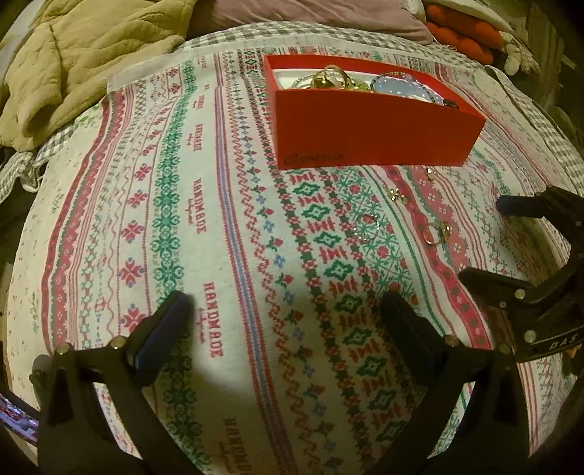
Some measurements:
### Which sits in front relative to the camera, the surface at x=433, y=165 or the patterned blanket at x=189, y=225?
patterned blanket at x=189, y=225

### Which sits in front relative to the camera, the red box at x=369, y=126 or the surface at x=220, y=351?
surface at x=220, y=351

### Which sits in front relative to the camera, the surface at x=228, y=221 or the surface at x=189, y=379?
surface at x=189, y=379

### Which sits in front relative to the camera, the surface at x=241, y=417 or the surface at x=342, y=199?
surface at x=241, y=417

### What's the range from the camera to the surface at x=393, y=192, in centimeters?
13.9

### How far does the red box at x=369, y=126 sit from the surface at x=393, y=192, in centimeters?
4.6

